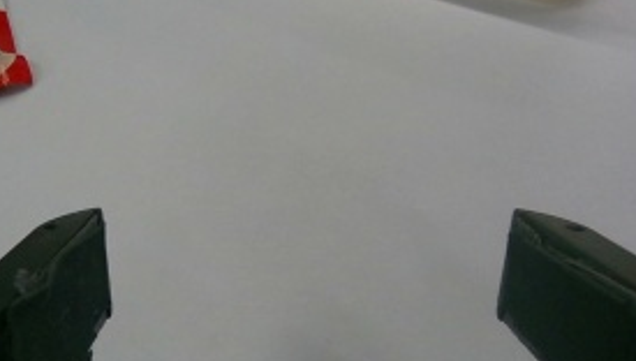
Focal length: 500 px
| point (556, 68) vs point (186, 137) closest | Point (186, 137) |
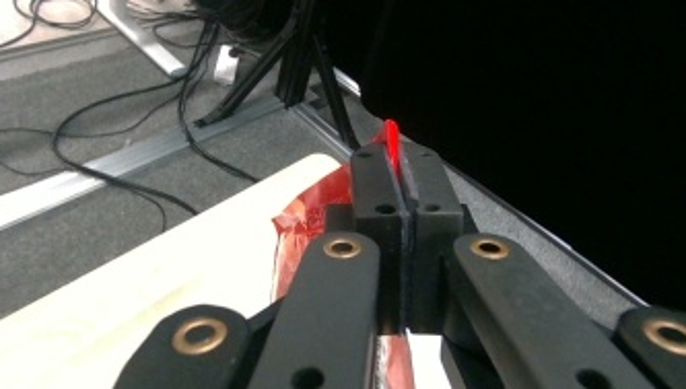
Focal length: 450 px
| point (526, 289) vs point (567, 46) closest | Point (526, 289) |
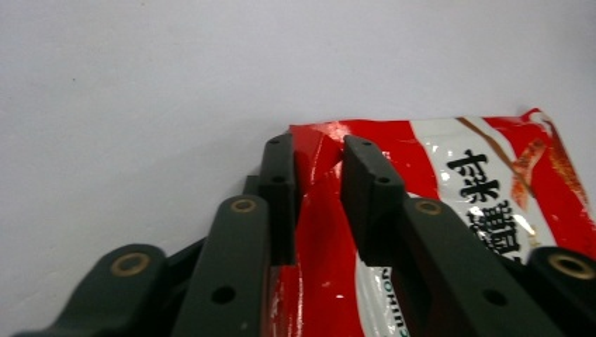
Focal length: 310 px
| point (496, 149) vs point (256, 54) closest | Point (256, 54) |
